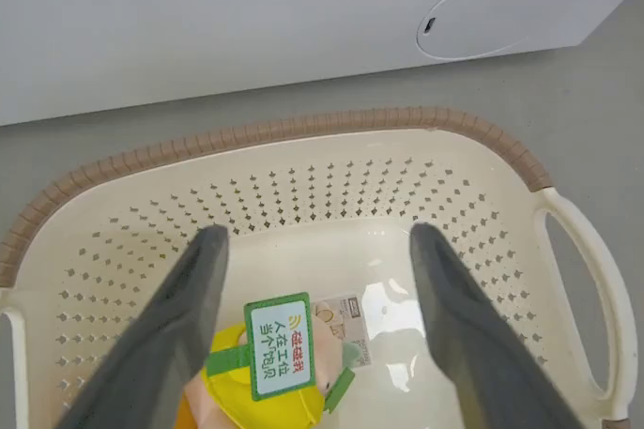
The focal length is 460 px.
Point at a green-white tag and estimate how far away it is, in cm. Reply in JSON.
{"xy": [276, 315], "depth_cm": 24.3}
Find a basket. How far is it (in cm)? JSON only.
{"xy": [317, 184], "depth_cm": 30.5}
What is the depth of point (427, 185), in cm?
30.5
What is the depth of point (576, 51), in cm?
44.7
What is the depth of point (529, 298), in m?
0.266
